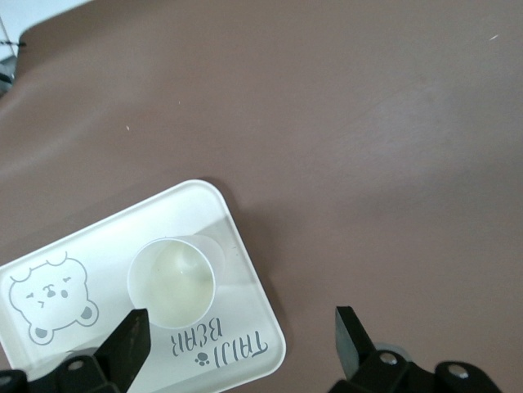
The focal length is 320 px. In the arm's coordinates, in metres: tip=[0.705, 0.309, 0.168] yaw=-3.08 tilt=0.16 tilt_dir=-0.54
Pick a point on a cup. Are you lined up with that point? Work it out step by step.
Cup: at (175, 270)
Going straight down, the gripper lands at: (274, 249)
Error right in the image ~ -0.109 m
Error up in the image ~ -0.022 m
Image right, in the arm's axes = (cos(yaw), sin(yaw)) = (cos(-3.08), sin(-3.08)) = (-0.998, -0.062)
Image up, in the arm's axes = (-sin(yaw), cos(yaw)) = (0.062, -0.998)
Move = error right * image right + error up * image up = -0.109 * (-0.998, -0.062) + (-0.022) * (0.062, -0.998) = (0.107, 0.029) m
Target = tip + move = (0.705, 0.309) + (0.107, 0.029) = (0.812, 0.338) m
Distance to move = sqrt(0.107**2 + 0.029**2) = 0.111 m
Lined up (within 0.02 m)? 0.111 >= 0.02, so no
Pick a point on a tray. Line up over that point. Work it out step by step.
Tray: at (64, 296)
Going straight down, the gripper lands at: (274, 249)
Error right in the image ~ -0.244 m
Error up in the image ~ -0.055 m
Image right, in the arm's axes = (cos(yaw), sin(yaw)) = (cos(-3.08), sin(-3.08)) = (-0.998, -0.062)
Image up, in the arm's axes = (-sin(yaw), cos(yaw)) = (0.062, -0.998)
Move = error right * image right + error up * image up = -0.244 * (-0.998, -0.062) + (-0.055) * (0.062, -0.998) = (0.240, 0.070) m
Target = tip + move = (0.705, 0.309) + (0.240, 0.070) = (0.945, 0.379) m
Distance to move = sqrt(0.240**2 + 0.070**2) = 0.250 m
Lined up already (within 0.02 m)? 0.250 >= 0.02, so no
